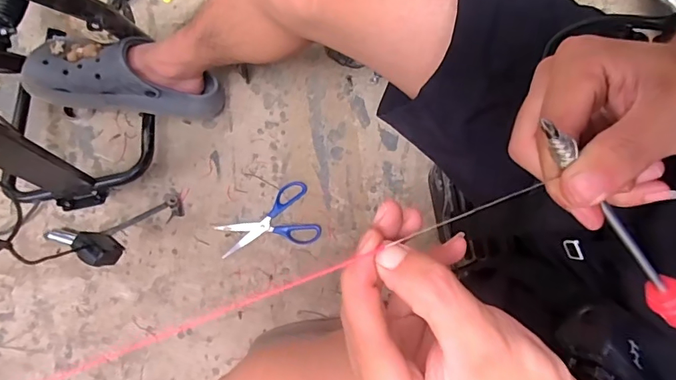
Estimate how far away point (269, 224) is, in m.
0.716
